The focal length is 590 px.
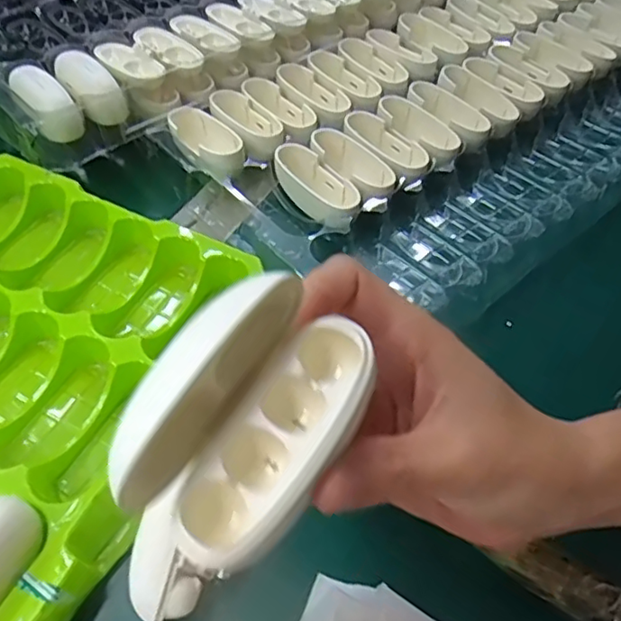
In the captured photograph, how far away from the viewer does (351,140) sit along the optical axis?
389mm

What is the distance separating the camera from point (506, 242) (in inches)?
14.18

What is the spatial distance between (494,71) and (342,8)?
133 millimetres

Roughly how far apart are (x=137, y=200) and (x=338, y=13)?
219 millimetres

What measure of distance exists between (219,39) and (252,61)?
2.8 cm

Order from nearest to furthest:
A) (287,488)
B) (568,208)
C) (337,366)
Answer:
1. (287,488)
2. (337,366)
3. (568,208)

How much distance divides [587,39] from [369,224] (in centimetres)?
28.3

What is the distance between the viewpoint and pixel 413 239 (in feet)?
1.226

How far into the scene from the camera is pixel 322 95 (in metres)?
0.438

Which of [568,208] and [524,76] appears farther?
[524,76]

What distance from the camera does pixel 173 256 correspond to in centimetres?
32.7

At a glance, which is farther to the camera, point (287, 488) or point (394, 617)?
point (394, 617)

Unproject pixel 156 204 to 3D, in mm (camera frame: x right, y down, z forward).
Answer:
(-122, -84, 463)

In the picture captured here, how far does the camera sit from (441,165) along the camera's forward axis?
1.280ft

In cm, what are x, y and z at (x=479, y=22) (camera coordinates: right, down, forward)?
(14.4, -24.6, 50.2)

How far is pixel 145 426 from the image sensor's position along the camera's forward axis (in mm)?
136

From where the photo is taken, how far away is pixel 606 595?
229 millimetres

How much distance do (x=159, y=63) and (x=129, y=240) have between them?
0.143 m

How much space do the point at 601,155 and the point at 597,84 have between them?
7.8cm

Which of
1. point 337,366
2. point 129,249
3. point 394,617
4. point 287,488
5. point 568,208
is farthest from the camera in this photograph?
point 568,208

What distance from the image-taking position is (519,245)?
0.357 metres

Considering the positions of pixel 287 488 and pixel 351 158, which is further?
pixel 351 158

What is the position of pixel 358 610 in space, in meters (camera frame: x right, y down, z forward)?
(0.018, 0.114, 0.221)
